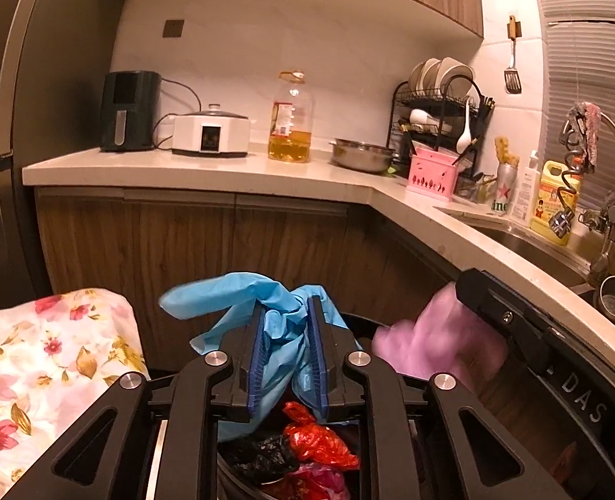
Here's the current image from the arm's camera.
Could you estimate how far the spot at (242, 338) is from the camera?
Looks like 9.2 cm.
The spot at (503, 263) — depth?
30.7 cm or so.
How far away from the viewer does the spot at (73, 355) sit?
Roughly 23.7 cm from the viewpoint.
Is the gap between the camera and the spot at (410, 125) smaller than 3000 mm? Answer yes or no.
Yes
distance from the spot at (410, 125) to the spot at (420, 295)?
Just about 85.3 cm.
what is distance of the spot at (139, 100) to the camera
Maybe 74.8 cm.
